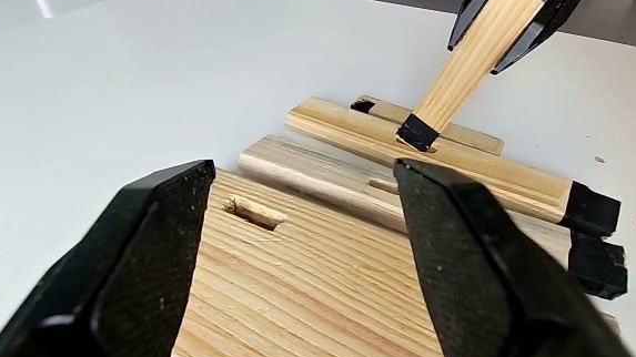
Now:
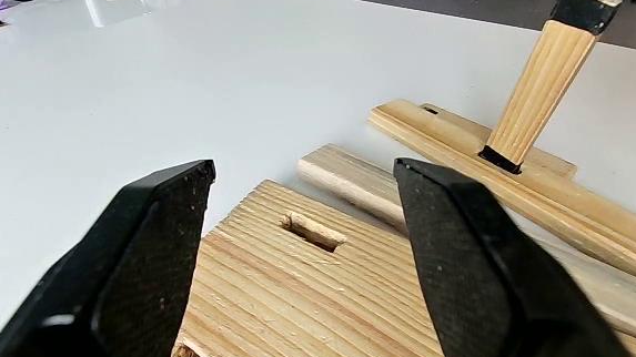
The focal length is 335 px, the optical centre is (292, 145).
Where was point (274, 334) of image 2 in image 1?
[212, 309]
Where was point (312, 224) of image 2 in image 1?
[255, 206]
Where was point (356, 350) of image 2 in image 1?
[288, 317]
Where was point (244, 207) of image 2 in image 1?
hidden
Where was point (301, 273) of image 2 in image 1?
[241, 251]
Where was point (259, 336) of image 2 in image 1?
[196, 312]
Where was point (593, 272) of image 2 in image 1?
hidden
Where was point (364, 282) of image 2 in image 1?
[301, 255]
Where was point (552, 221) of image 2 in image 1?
hidden
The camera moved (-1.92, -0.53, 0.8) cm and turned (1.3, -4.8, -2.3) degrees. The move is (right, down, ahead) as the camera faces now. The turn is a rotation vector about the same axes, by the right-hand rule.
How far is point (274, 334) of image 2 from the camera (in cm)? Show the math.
Match in image 1: (212, 309)
Lens distortion: small
Without the rotation = (212, 309) rotated by (-1.3, 4.8, 2.3) degrees = (234, 313)
Shift in x = 234 - 274 = -40 px
Pixels from centre = 234 - 292 = -58 px
Depth = (focal length * move right - pixels from centre * move ahead) / shift = (335 * (-1.92) - (-58) * 0.8) / (-40) = (-643.2 - (-46.4)) / (-40) = -596.8 / (-40) = 14.9 cm
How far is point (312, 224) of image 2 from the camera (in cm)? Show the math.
Match in image 1: (255, 206)
Lens distortion: small
Without the rotation = (255, 206) rotated by (-1.3, 4.8, 2.3) degrees = (281, 213)
Shift in x = 281 - 312 = -31 px
Pixels from centre = 281 - 292 = -11 px
Depth = (focal length * move right - pixels from centre * move ahead) / shift = (335 * (-1.92) - (-11) * 0.8) / (-31) = (-643.2 - (-8.8)) / (-31) = -634.4 / (-31) = 20.5 cm
